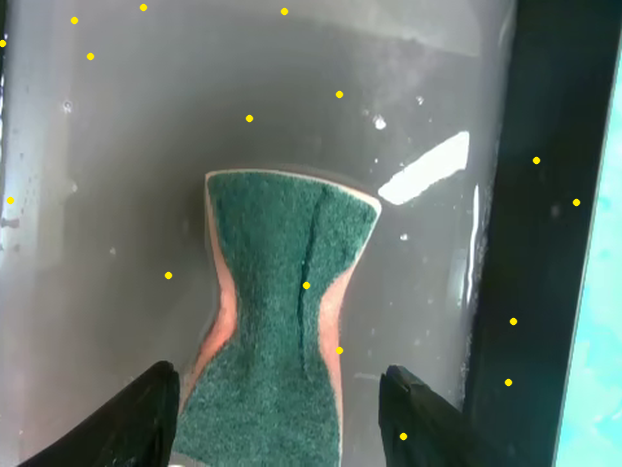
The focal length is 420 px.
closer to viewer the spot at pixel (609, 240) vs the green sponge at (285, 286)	The green sponge at (285, 286).
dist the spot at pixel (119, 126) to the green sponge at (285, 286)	9 centimetres.
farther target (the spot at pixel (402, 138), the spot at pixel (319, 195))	The spot at pixel (402, 138).
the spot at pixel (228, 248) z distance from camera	10 centimetres.
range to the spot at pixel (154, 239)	14 centimetres.
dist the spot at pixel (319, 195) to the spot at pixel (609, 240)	11 centimetres.
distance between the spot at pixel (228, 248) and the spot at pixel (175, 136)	6 centimetres.
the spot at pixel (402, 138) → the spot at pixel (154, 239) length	9 centimetres.
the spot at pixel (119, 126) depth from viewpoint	14 centimetres.
